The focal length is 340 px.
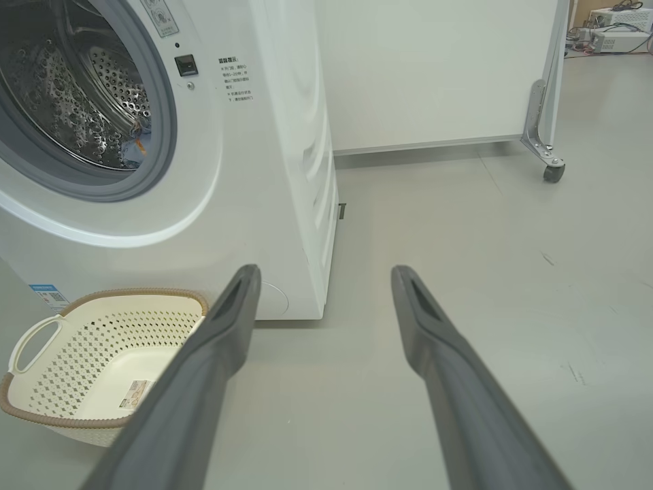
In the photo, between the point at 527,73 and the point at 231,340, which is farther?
the point at 527,73

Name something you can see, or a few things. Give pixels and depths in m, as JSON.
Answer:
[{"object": "wheeled metal stand leg", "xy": [547, 147], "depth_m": 1.003}]

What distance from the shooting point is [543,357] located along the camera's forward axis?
21.42 inches

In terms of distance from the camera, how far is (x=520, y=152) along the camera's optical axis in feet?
3.69

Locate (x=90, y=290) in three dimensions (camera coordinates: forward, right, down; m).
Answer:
(0.619, -0.461, 0.088)

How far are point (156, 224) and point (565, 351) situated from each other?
0.70m

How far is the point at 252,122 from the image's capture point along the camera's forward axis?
40.5 centimetres

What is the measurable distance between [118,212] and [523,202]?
933 mm

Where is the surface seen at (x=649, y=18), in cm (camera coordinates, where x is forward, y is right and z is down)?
(211.7, 200.8, -141.3)

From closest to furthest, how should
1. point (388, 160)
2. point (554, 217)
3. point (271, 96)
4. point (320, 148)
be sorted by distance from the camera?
point (271, 96), point (320, 148), point (554, 217), point (388, 160)

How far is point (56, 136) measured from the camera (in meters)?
0.60

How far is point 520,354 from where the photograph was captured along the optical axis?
55.3cm

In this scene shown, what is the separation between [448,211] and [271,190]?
23.80 inches

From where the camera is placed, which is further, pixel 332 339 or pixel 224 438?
pixel 332 339

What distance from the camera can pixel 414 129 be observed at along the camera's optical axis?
105.6 cm

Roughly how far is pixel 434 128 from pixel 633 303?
68.0cm

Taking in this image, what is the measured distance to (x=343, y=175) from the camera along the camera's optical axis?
1159 millimetres

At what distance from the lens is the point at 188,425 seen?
0.06 m
